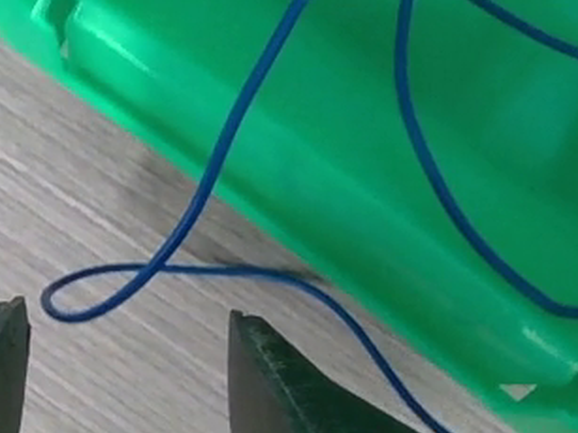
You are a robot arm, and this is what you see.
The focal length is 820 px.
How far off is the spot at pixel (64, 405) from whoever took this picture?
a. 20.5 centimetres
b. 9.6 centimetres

a.

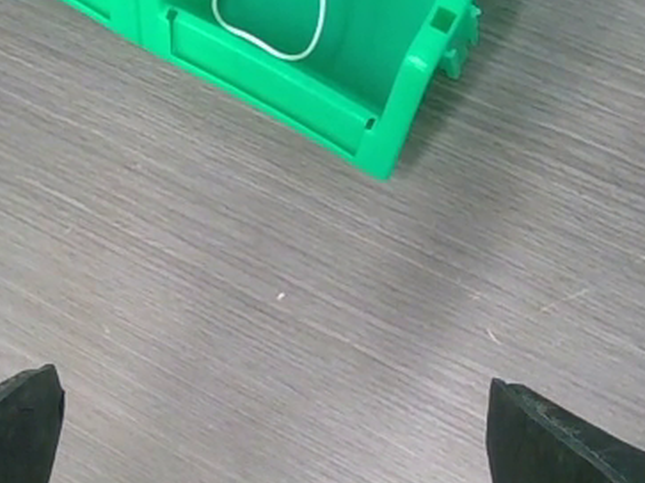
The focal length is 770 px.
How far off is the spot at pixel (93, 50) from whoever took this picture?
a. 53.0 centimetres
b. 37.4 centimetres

b.

